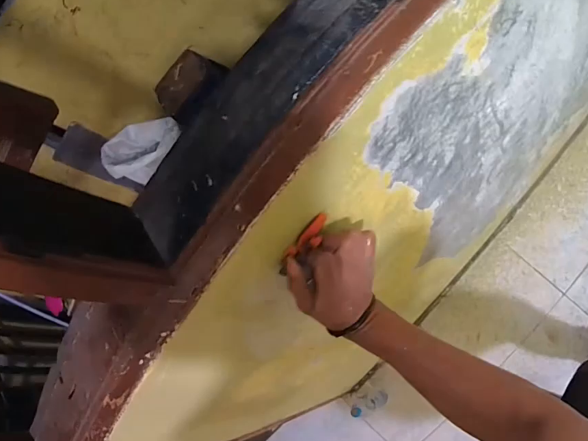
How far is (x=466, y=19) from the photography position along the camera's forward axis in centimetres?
33.4

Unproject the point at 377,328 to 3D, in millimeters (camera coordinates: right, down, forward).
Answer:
(87, 117, 439)

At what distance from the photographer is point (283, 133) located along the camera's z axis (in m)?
0.309

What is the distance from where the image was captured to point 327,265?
15.65 inches

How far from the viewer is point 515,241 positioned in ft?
3.930

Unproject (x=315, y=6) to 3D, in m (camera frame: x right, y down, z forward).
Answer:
(0.010, -0.174, 0.316)

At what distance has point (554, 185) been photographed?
3.777ft

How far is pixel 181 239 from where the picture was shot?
335 mm

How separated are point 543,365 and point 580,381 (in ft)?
1.877

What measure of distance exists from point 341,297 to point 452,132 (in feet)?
0.806

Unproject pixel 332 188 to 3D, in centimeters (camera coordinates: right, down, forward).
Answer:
(3.7, -3.1, 40.3)

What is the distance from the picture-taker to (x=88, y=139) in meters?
1.637

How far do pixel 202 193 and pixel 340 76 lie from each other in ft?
0.458

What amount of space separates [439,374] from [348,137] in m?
0.249

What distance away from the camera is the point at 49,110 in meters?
1.470

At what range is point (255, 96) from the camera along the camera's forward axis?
321mm
